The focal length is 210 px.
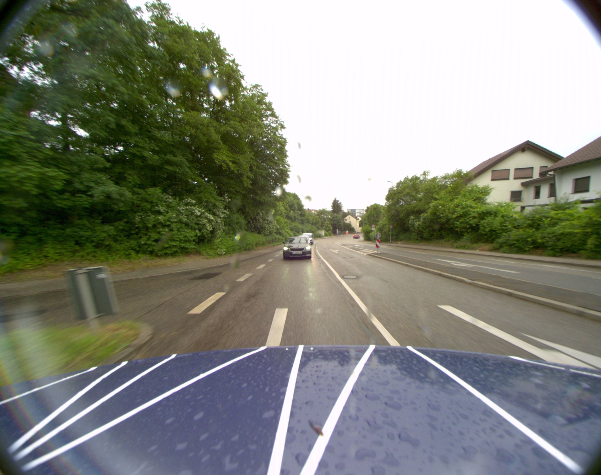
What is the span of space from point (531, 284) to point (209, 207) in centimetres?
1620

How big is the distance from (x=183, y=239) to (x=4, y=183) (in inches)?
251

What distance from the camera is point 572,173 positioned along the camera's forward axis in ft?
64.8

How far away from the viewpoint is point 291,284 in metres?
7.29

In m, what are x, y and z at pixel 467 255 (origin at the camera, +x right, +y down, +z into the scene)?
(12.63, 1.16, 16.12)

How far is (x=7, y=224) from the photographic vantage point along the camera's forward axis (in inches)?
276

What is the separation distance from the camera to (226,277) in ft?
28.6

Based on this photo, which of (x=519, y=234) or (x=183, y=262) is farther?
(x=519, y=234)

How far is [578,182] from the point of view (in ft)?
63.3

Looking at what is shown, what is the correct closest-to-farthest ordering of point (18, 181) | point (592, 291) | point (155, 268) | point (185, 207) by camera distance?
point (592, 291) → point (18, 181) → point (155, 268) → point (185, 207)

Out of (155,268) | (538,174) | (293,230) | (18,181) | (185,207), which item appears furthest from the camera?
(293,230)

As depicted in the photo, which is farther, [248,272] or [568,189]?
[568,189]

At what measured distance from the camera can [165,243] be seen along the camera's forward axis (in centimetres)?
1168

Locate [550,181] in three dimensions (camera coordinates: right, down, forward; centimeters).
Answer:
(2847, -669, 2414)

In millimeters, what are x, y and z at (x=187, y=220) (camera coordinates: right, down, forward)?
(-6718, -1151, 12468)

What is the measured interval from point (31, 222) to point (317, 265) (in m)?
12.1

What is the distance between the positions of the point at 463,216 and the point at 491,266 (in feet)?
38.0

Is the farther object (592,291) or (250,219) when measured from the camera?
(250,219)

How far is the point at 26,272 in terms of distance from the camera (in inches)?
300

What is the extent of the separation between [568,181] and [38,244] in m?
38.2

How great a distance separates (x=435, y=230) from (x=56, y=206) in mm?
29374

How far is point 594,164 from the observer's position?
1784cm

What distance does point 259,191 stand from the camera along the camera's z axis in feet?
70.2
